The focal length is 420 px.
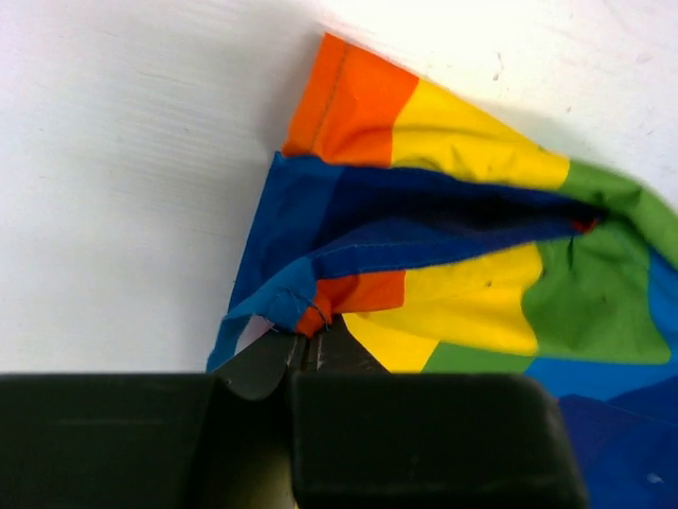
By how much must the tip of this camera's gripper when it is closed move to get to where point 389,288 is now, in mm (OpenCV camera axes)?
(32, -3, 44)

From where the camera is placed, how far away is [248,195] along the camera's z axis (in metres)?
0.207

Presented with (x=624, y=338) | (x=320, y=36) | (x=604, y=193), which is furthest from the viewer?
(x=624, y=338)

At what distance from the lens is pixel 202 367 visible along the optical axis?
278mm

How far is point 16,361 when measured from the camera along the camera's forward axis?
25.8 cm

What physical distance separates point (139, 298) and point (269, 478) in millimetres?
204

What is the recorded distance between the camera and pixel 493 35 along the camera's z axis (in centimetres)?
17.5

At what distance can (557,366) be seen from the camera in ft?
0.804

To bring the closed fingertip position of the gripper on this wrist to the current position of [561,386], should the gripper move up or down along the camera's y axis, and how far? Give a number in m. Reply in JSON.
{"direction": "down", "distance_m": 0.063}

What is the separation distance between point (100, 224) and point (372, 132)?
143 mm

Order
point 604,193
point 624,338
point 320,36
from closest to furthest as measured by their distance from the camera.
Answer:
point 320,36
point 604,193
point 624,338

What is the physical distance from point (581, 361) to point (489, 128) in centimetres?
15.1

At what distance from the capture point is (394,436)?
3.0cm

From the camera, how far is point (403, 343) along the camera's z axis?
0.229m

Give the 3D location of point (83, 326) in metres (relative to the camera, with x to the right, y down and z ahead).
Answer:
(-0.149, 0.040, 0.247)

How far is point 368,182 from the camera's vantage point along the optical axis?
0.197m

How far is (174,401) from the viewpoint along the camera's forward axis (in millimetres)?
32

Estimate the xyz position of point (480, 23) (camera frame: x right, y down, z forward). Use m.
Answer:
(0.062, -0.098, 0.172)

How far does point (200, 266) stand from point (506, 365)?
0.185 meters

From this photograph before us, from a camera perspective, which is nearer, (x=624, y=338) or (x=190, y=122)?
(x=190, y=122)

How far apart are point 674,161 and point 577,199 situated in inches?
2.61

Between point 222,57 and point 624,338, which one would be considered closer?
point 222,57

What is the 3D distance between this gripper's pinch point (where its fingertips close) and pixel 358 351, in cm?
5.9

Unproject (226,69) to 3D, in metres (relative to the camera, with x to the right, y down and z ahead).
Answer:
(-0.044, -0.079, 0.173)

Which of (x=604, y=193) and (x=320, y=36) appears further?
(x=604, y=193)

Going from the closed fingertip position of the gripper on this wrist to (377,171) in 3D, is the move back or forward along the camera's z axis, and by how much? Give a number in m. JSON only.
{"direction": "forward", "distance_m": 0.045}

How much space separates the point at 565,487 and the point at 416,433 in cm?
1.0
